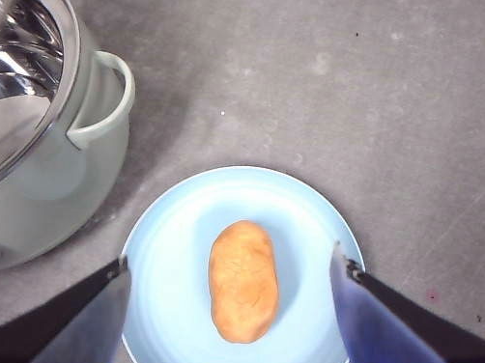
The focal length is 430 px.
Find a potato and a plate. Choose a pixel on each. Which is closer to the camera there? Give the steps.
Potato: pixel (241, 270), depth ≈ 31.3 cm
Plate: pixel (174, 344), depth ≈ 34.6 cm
Depths: 31.3 < 34.6
Closer: potato
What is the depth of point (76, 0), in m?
0.505
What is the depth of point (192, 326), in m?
0.351
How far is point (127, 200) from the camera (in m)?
0.404
